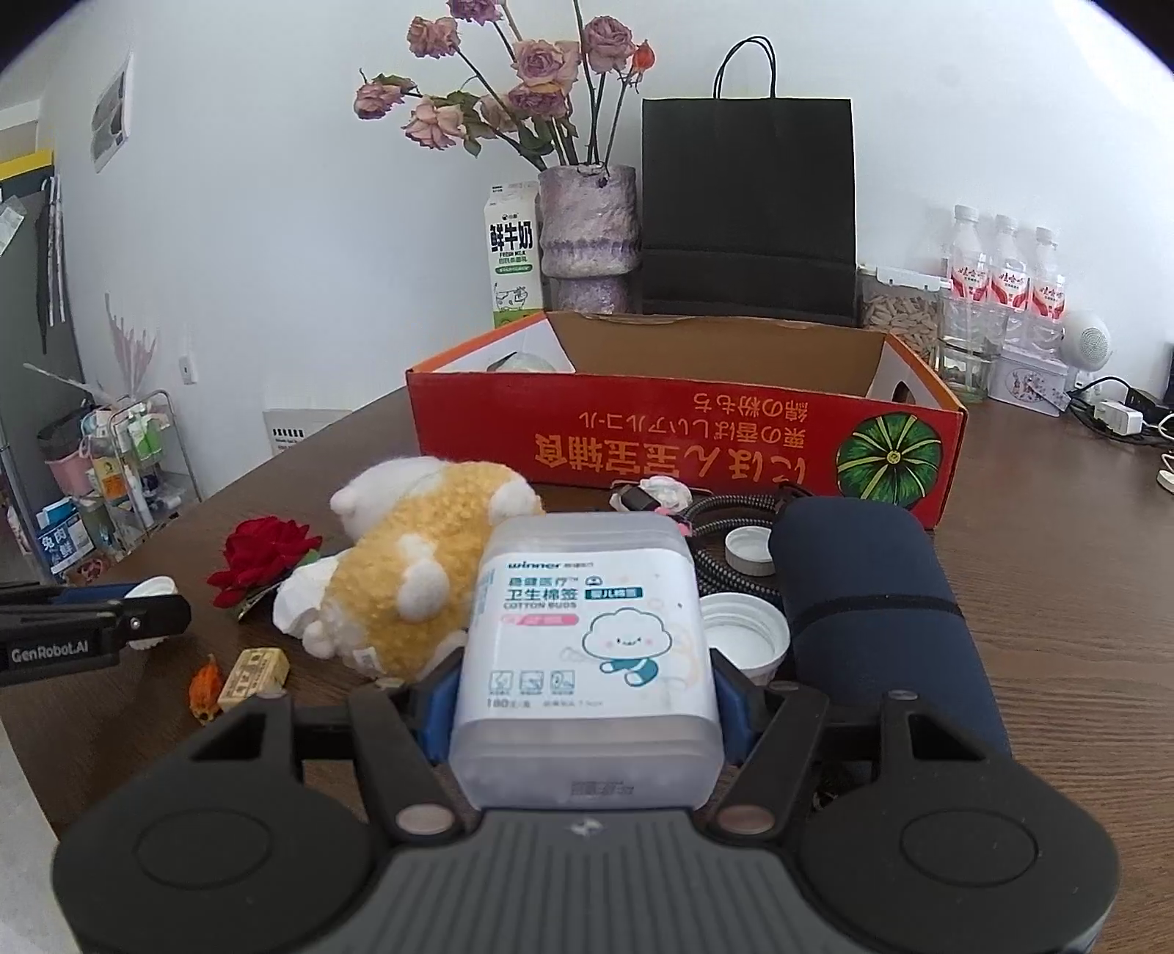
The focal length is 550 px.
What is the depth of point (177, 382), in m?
1.30
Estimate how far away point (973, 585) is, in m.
0.22
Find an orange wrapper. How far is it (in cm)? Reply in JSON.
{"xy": [205, 686], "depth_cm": 18.0}
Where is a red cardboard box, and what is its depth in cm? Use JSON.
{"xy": [660, 448], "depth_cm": 29.8}
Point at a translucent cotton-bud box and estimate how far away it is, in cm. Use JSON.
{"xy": [587, 609], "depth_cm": 12.1}
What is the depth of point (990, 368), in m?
0.47
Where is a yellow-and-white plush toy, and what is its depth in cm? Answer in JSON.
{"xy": [425, 573], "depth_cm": 17.8}
